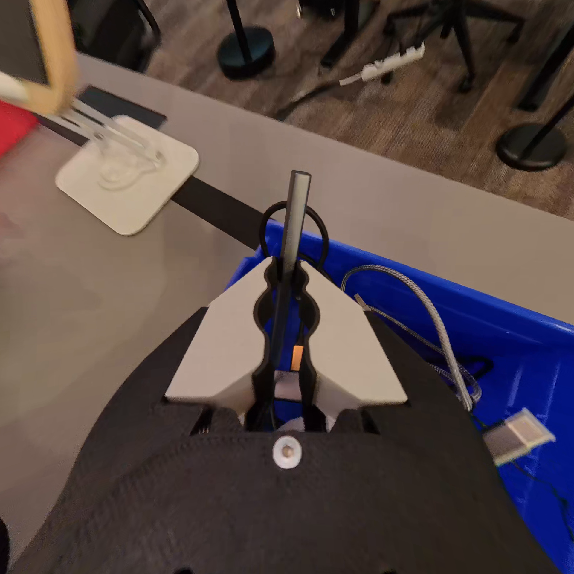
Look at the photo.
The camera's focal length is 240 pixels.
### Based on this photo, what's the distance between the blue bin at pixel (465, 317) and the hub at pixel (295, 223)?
About 13.5 cm.

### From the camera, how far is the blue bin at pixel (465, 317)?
About 16.3 cm.

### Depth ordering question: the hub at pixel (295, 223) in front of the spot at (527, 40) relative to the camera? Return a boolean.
True

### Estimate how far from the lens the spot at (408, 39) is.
About 136.9 cm.

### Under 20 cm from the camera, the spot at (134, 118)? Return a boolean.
False

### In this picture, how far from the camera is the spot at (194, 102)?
About 40.9 cm.

